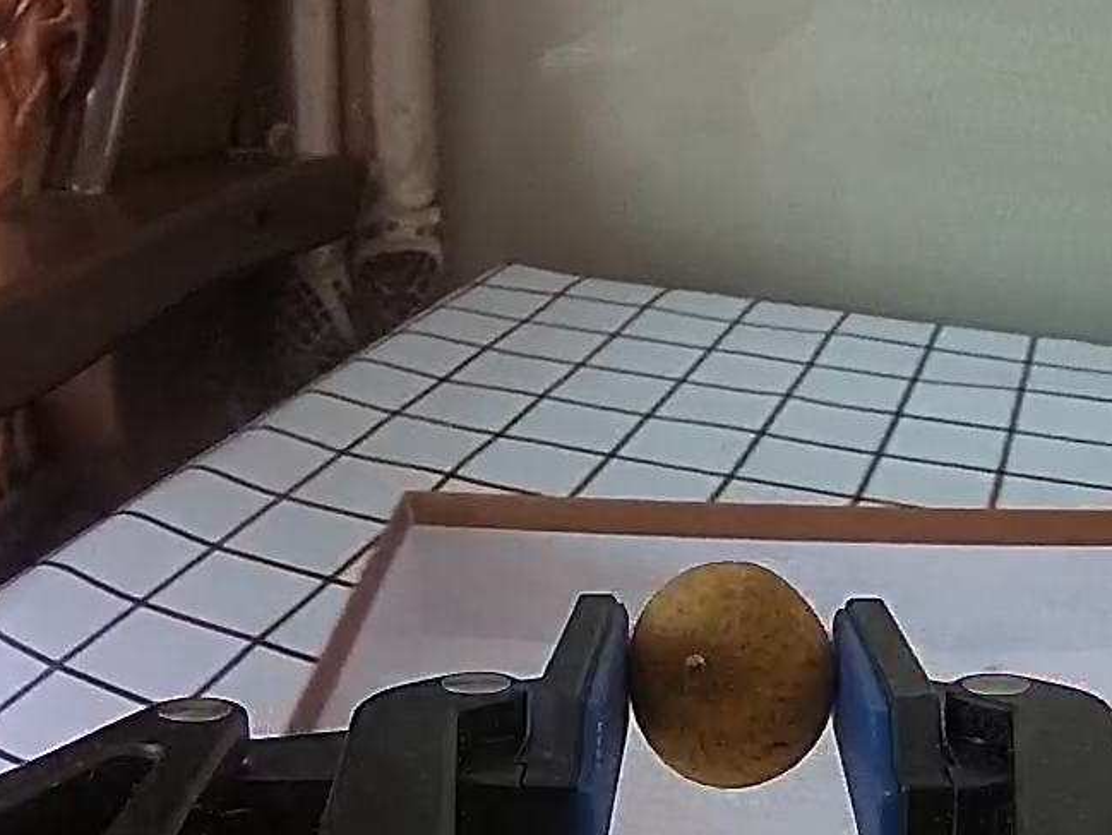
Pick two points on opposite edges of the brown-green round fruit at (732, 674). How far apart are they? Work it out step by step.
Physical span ≈ 2.5 cm
Edge pixels: (732, 561), (732, 791)
Span in the image = 791 - 561 = 230 px
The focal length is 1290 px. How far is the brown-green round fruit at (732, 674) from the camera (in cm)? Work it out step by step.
Depth = focal length * physical span / span in the image = 1290 * 2.5 / 230 = 14.0 cm
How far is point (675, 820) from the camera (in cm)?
29.0
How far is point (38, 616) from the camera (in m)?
0.351
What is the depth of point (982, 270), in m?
0.663
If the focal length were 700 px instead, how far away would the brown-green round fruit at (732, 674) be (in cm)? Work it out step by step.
Depth = focal length * physical span / span in the image = 700 * 2.5 / 230 = 7.6 cm
